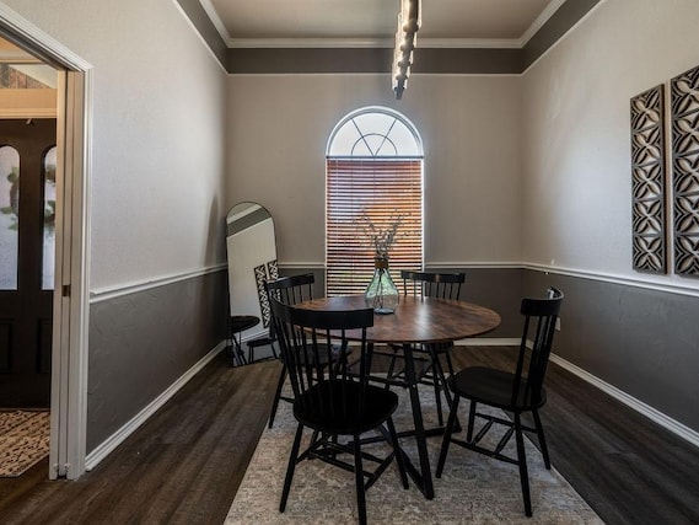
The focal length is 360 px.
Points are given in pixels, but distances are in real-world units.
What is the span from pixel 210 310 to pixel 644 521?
11.1 feet

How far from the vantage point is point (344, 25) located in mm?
3626

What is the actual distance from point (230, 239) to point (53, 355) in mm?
2080

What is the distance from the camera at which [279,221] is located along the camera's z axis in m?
4.00

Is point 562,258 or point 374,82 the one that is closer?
point 562,258

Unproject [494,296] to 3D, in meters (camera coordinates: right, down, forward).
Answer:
(1.63, 0.39, 4.00)

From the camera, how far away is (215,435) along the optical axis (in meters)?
2.19

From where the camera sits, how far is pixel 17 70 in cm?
269

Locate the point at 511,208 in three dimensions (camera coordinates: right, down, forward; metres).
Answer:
(1.82, -0.61, 3.99)

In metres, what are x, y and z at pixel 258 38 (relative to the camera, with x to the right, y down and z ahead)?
(-0.98, -2.42, 3.89)

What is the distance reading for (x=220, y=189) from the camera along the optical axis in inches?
150

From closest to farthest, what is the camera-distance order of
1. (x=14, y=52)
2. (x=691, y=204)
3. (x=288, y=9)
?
(x=691, y=204) < (x=14, y=52) < (x=288, y=9)

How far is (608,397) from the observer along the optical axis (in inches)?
105

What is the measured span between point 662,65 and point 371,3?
2348 mm

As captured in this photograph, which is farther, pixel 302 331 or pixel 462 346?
pixel 462 346

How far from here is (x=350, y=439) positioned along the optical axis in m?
2.15

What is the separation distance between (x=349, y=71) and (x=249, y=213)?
74.9 inches

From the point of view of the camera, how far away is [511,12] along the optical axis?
346cm

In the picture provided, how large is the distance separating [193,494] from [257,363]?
1.78 m

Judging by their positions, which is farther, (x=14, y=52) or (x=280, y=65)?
(x=280, y=65)

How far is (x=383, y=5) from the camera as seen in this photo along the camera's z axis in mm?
3307

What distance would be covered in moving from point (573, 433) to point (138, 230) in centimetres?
300

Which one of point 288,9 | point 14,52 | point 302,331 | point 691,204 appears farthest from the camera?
point 288,9
